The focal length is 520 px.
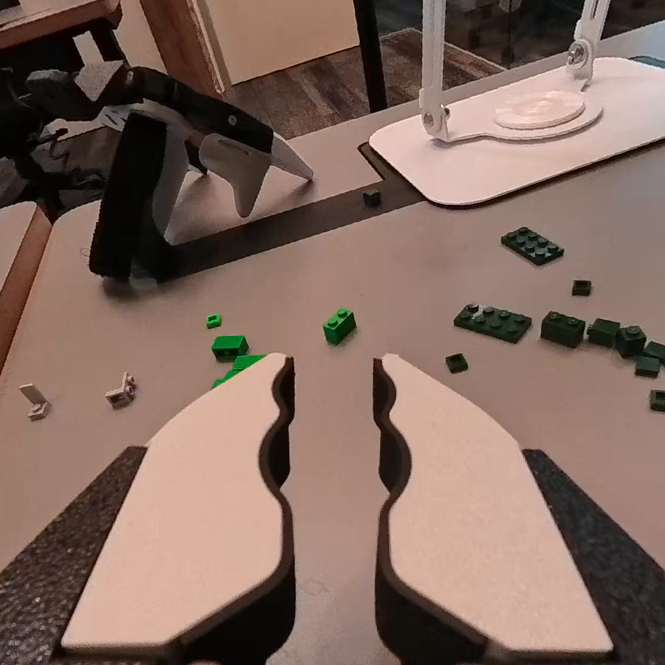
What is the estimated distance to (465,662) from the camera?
61 millimetres

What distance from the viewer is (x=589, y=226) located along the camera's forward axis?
29.5 centimetres

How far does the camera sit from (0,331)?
32.8 cm

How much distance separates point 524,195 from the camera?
336 mm

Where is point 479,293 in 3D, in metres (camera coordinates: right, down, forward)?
(0.075, -0.018, 0.269)

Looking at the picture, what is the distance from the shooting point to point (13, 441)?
10.09 inches

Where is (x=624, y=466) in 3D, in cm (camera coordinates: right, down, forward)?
(10.2, 4.8, 17.6)

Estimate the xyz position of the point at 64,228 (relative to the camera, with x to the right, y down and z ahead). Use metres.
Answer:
(-0.230, -0.085, 0.458)

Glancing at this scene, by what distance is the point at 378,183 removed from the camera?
0.393 meters

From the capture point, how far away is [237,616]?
62 millimetres

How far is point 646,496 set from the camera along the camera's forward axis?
166mm

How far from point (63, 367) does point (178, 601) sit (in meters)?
0.269

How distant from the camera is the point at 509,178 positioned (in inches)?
13.71
